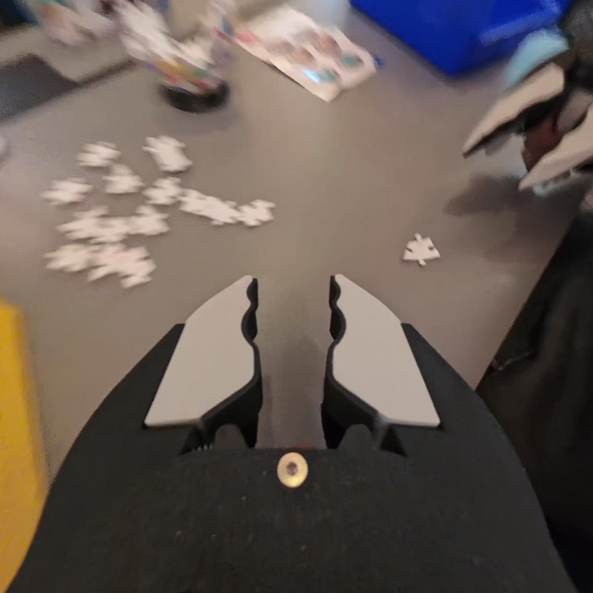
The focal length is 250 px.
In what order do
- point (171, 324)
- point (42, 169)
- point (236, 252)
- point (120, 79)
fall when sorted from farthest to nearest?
point (120, 79), point (42, 169), point (236, 252), point (171, 324)

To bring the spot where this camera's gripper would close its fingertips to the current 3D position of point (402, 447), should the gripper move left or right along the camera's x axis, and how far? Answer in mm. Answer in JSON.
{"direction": "right", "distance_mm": 26}

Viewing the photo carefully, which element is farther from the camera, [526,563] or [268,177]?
[268,177]

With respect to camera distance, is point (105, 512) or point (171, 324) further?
point (171, 324)

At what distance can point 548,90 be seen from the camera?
21.8 cm

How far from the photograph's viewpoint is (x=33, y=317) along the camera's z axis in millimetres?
217

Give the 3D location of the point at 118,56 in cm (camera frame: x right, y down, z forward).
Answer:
(-26.0, -34.9, 36.3)

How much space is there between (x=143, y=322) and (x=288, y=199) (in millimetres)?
194

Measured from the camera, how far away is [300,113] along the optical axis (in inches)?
13.37

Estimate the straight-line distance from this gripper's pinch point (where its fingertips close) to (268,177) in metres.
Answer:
0.202

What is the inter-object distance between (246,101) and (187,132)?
0.315ft

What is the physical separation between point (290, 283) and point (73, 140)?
0.317 metres

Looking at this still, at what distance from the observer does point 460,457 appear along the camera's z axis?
5.5 centimetres

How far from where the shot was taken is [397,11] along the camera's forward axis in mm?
402

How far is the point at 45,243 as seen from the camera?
244 mm

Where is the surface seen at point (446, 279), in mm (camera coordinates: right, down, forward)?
(154, -17, 256)

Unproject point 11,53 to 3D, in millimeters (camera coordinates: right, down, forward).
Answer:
(-401, -341, 350)

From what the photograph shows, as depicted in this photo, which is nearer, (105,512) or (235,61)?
(105,512)

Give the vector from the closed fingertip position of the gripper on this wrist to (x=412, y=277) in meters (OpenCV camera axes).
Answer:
(0.120, -0.009, 0.111)

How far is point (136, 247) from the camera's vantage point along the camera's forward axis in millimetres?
248

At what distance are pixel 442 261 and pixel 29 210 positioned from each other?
1.422 ft

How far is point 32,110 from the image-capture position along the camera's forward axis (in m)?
0.311

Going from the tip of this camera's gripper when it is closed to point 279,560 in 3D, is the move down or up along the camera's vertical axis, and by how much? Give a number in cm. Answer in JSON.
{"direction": "down", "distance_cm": 5.1}

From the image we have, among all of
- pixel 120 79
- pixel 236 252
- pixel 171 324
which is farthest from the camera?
pixel 120 79

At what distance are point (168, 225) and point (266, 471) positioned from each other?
270 millimetres

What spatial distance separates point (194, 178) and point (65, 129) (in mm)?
177

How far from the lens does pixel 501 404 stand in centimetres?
23.6
